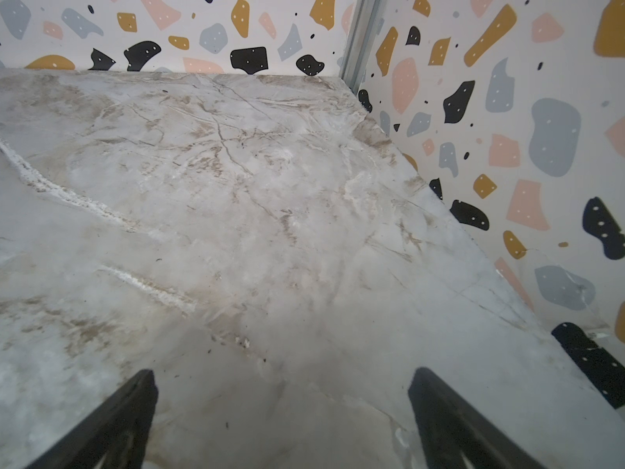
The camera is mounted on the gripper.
I want to know how far point (216, 315) is from the camera.
15.9 cm.
depth check: point (503, 291) vs point (365, 77), which is farther
Point (365, 77).
distance camera point (562, 367)
19.7 cm.
How far away from the viewer does point (311, 173) sit?
26.1 cm.
Please tell me whether point (109, 294) or point (64, 353) is farther from the camera.
Point (109, 294).
How far from point (365, 77) is point (503, 291)?
35.5 cm.
